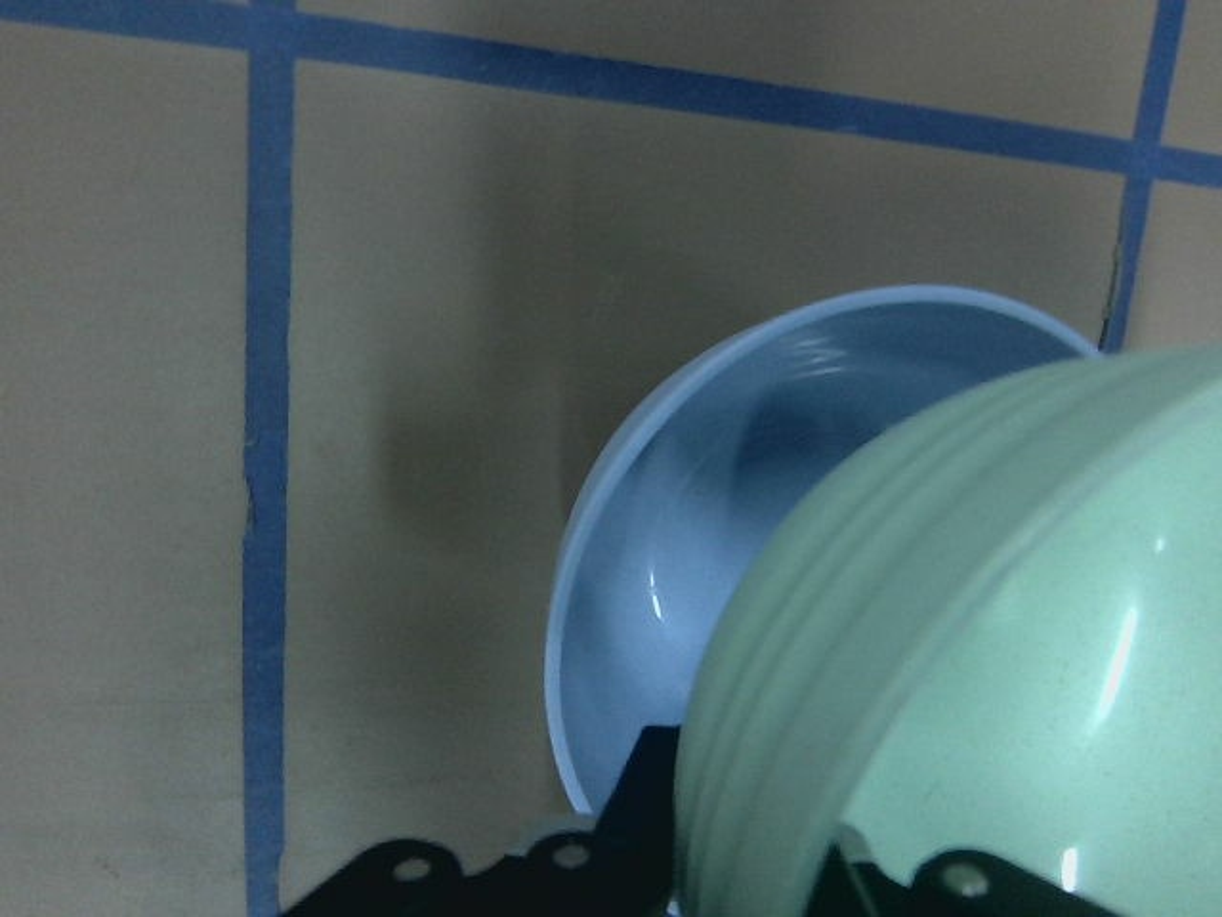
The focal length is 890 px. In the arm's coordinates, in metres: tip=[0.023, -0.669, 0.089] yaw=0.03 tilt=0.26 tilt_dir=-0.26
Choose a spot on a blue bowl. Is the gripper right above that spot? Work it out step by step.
Blue bowl: pixel (671, 574)
Going straight down, the gripper lands at: (607, 651)
Gap right in the picture ≈ 0.020 m
Gap up in the picture ≈ 0.013 m
Picture right, in the arm's axes = (cos(yaw), sin(yaw)) = (cos(0.03), sin(0.03)) = (1.000, 0.030)
Picture up, in the arm's axes = (-sin(yaw), cos(yaw)) = (-0.030, 1.000)
Move = gap right × picture right + gap up × picture up = 0.020 × (1.000, 0.030) + 0.013 × (-0.030, 1.000) = (0.020, 0.014) m
Target = tip + move = (0.023, -0.669) + (0.020, 0.014) = (0.043, -0.655) m
Distance to move = √(0.020² + 0.014²) = 0.024 m
Lined up (within 0.02 m)? 0.024 ≥ 0.02, so no
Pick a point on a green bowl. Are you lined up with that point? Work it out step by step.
Green bowl: pixel (991, 652)
Going straight down, the gripper lands at: (607, 651)
Gap right in the picture ≈ 0.063 m
Gap up in the picture ≈ 0.016 m
Picture right, in the arm's axes = (cos(yaw), sin(yaw)) = (cos(0.03), sin(0.03)) = (1.000, 0.030)
Picture up, in the arm's axes = (-sin(yaw), cos(yaw)) = (-0.030, 1.000)
Move = gap right × picture right + gap up × picture up = 0.063 × (1.000, 0.030) + 0.016 × (-0.030, 1.000) = (0.063, 0.018) m
Target = tip + move = (0.023, -0.669) + (0.063, 0.018) = (0.086, -0.651) m
Distance to move = √(0.063² + 0.018²) = 0.066 m
Lined up (within 0.02 m)? 0.066 ≥ 0.02, so no
